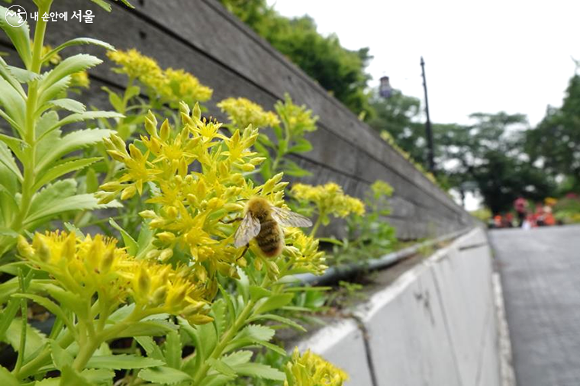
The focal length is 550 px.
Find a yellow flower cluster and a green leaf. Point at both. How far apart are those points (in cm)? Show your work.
Yellow flower cluster: pixel (192, 188), depth ≈ 13.4 cm
Green leaf: pixel (83, 118), depth ≈ 14.9 cm
Gap in the image plane ≈ 3.8 cm
Depth gap = 14.9 − 13.4 = 1.5 cm
Distance = √(gap in the image plane² + depth gap²) = √(3.8² + 1.5²) = 4.1 cm
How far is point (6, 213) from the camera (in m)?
0.156
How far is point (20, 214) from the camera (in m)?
0.153
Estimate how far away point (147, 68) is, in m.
0.212
